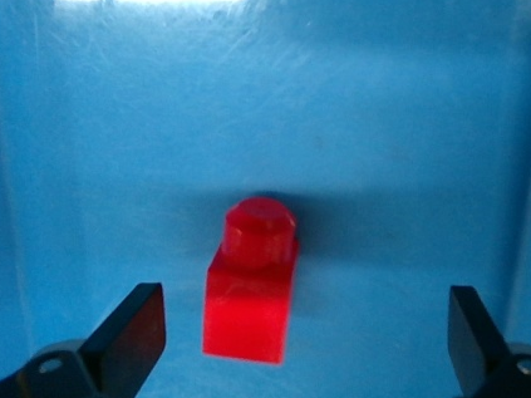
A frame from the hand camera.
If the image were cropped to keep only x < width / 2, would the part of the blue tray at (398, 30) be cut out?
yes

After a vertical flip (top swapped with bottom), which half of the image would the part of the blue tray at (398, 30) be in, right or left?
right

